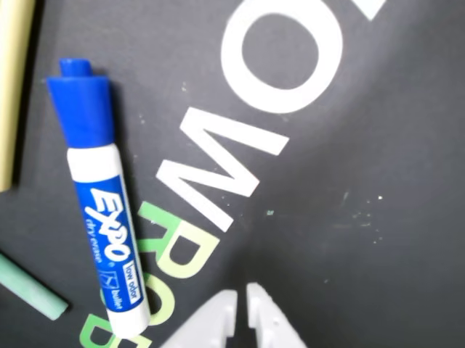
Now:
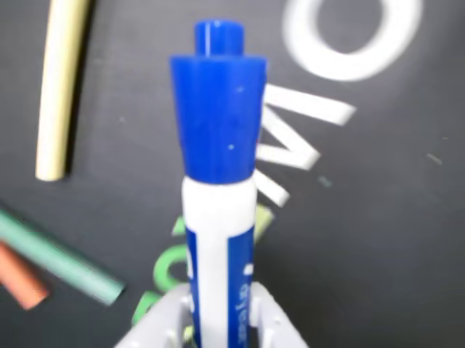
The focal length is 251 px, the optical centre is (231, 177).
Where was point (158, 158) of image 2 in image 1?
hidden
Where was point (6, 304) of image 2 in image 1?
out of view
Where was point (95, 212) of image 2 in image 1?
[36, 229]
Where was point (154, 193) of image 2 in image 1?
hidden
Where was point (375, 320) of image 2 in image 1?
out of view
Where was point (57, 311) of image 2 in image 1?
[3, 323]
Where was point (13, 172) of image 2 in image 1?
out of view
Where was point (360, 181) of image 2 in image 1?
[302, 210]
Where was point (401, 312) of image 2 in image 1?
out of view
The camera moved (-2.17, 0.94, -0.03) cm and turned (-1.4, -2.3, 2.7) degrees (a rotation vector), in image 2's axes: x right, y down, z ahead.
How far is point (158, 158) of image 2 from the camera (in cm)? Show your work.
Same point in image 1: hidden, so can't triangulate
Depth ~ 11.9 cm
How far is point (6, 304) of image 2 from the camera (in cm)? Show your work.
Same point in image 1: out of view, so can't triangulate
Depth ~ 17.0 cm
